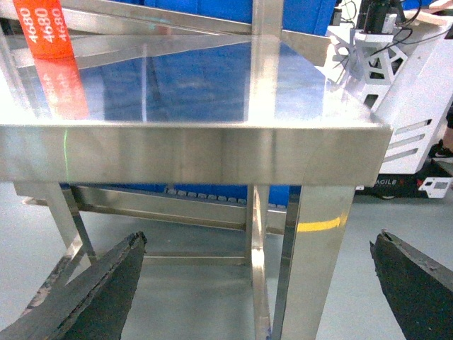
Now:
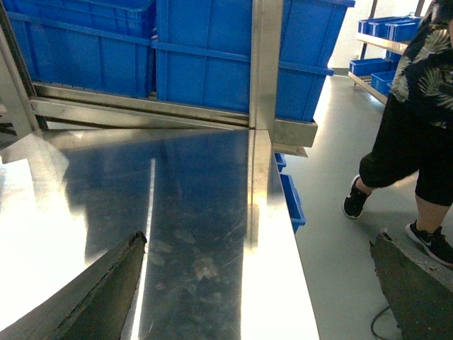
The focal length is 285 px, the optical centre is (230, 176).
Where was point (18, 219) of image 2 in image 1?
out of view
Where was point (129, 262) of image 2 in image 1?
on the gripper
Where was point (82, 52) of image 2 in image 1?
out of view
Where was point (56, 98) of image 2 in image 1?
out of view
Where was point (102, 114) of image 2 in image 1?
[79, 17]
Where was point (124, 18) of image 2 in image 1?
out of view
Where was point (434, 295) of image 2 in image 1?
on the gripper
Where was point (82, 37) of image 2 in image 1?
out of view
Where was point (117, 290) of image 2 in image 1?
on the gripper
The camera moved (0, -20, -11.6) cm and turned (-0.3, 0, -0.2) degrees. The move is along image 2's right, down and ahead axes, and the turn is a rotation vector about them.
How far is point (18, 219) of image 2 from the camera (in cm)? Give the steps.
Same point in image 1: out of view, so can't triangulate
Depth ~ 42.7 cm
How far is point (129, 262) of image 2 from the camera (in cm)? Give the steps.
Same point in image 1: it moves with the camera, so can't triangulate
Depth ~ 9.2 cm
